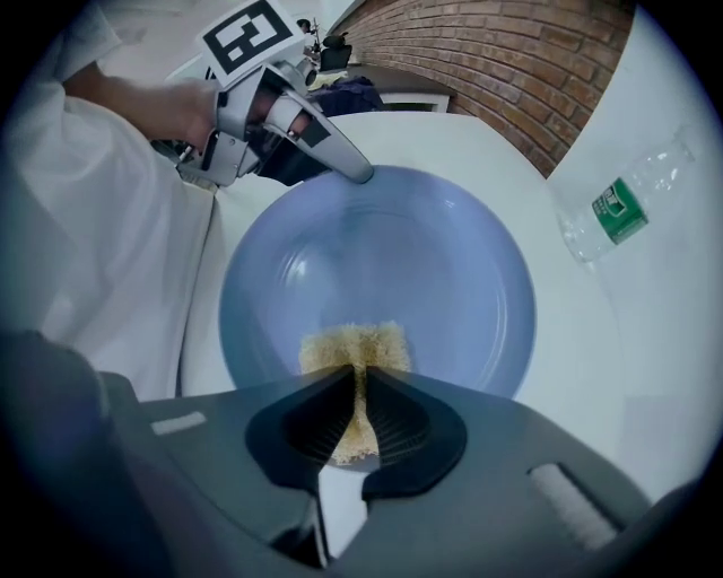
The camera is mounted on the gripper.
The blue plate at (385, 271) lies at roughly 15.0 centimeters from the camera.
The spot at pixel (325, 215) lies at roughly 16.4 centimeters from the camera.
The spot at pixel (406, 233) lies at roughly 15.9 centimeters from the camera.
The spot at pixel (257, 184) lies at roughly 23.0 centimeters from the camera.
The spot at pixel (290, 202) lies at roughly 15.9 centimeters from the camera.
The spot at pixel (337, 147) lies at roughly 12.4 centimeters from the camera.
